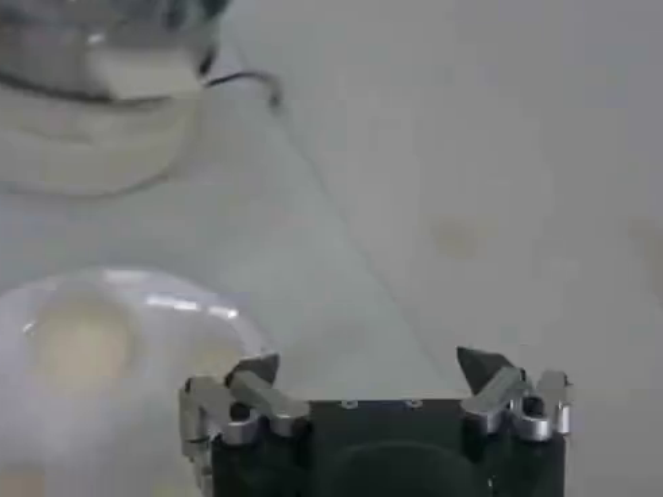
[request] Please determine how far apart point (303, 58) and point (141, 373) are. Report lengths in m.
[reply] 0.480 meters
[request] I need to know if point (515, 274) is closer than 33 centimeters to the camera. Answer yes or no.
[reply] No
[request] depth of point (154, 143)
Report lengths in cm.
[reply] 47.4 centimeters
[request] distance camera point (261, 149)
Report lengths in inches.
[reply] 26.8 inches
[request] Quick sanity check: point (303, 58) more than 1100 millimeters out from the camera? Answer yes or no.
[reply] No
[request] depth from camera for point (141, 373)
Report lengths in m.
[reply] 0.423 meters
